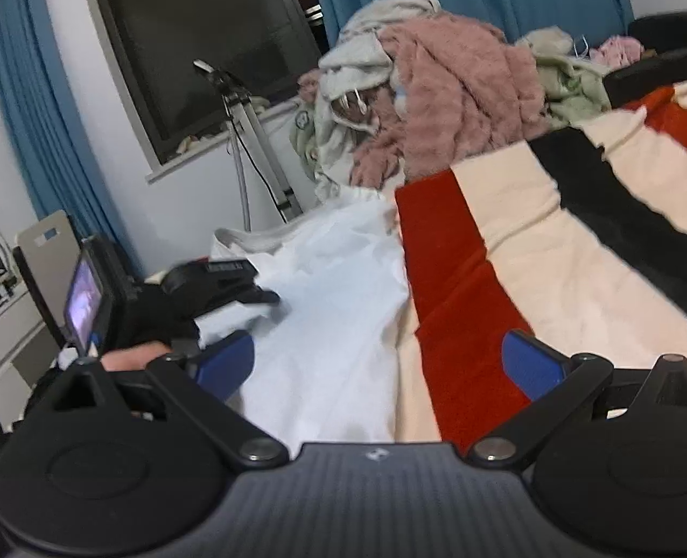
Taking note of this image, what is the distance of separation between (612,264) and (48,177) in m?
2.160

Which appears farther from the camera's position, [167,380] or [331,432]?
[331,432]

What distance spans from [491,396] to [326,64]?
1161 millimetres

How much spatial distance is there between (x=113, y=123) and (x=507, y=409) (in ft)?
6.531

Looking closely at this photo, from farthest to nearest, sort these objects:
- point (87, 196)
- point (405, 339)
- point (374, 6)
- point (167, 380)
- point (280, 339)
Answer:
point (87, 196) > point (374, 6) > point (280, 339) > point (405, 339) > point (167, 380)

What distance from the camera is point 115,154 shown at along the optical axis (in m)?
1.647

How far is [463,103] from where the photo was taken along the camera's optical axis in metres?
0.950

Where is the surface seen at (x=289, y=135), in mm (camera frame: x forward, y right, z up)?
(1516, -223, 568)

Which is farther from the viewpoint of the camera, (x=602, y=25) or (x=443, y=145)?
(x=602, y=25)

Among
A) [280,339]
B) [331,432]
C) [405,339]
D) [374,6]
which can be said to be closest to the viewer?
[331,432]

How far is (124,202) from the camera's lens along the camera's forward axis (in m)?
1.748

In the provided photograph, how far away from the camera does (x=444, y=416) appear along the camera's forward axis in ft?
0.767

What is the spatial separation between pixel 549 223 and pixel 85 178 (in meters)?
1.965

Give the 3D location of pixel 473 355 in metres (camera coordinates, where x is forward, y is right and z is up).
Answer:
(0.270, 0.091, -0.056)

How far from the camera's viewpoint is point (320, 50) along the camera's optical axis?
155.4 cm

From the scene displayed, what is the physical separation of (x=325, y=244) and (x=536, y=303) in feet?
0.871

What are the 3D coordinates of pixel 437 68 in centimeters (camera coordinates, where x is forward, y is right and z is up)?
(93.2, 24.4, 55.5)

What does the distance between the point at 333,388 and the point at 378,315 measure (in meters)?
0.092

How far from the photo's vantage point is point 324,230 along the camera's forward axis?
0.494 metres

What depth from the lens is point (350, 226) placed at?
0.479 meters

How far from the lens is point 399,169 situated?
111.7 centimetres

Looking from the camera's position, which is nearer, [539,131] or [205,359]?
[205,359]

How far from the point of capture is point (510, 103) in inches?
37.37
